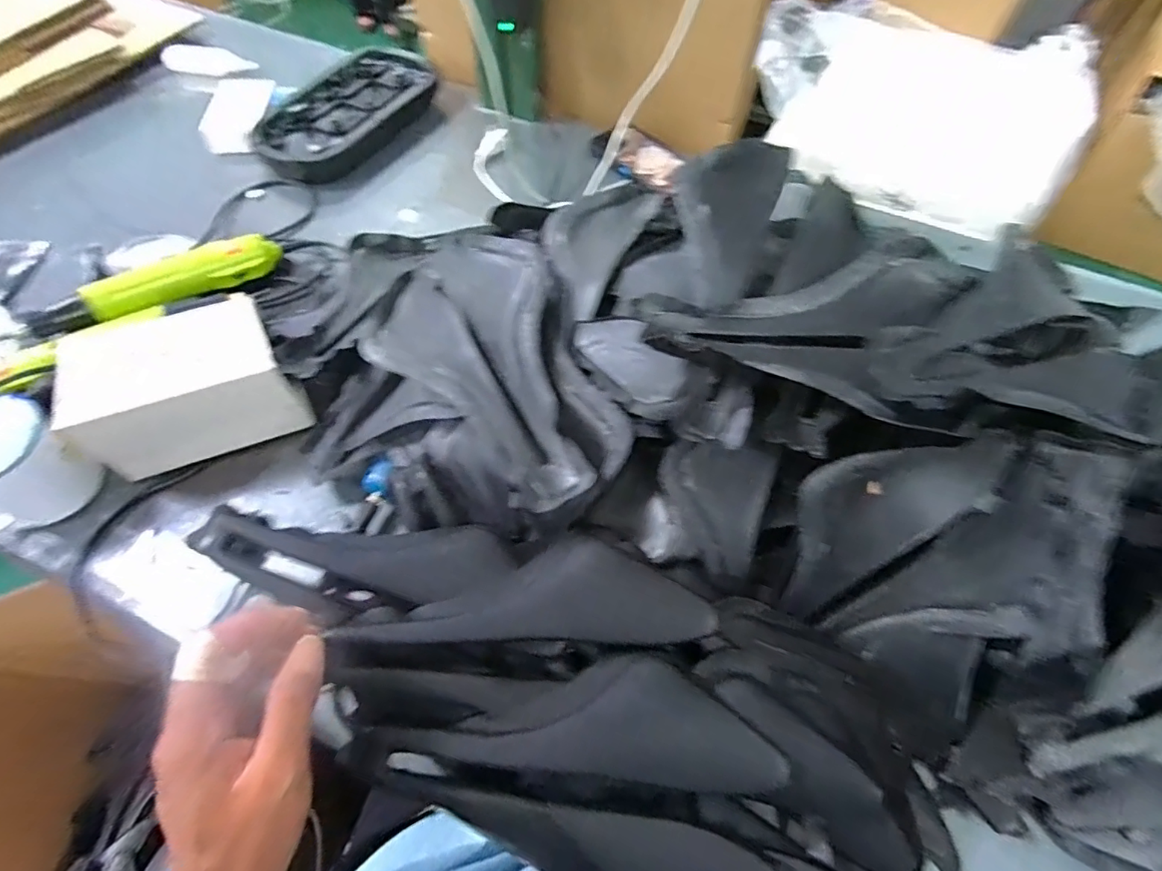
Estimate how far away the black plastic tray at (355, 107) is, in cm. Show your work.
Edges: (274, 171), (422, 58)
Real size ≈ 26.4 cm
Size in pixels = √((422 − 274)² + (171 − 58)²) = 186 px
Focal length ≈ 530 px
Depth = focal length × real size / size in pixels = 530 × 26.4 / 186 = 75.2 cm
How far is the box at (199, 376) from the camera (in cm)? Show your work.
Edges: (50, 428), (277, 363)
Real size ≈ 21.4 cm
Size in pixels = √((277 − 50)² + (428 − 363)²) = 236 px
Depth = focal length × real size / size in pixels = 530 × 21.4 / 236 = 48.1 cm
